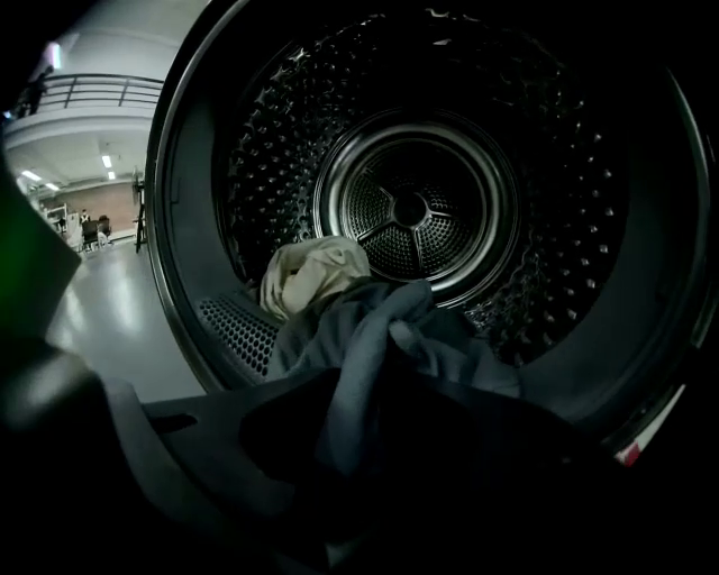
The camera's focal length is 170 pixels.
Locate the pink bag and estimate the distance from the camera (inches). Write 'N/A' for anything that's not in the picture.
N/A
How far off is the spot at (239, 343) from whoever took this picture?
Approximately 6 inches.
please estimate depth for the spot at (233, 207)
The spot at (233, 207) sits about 11 inches away.
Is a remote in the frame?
No
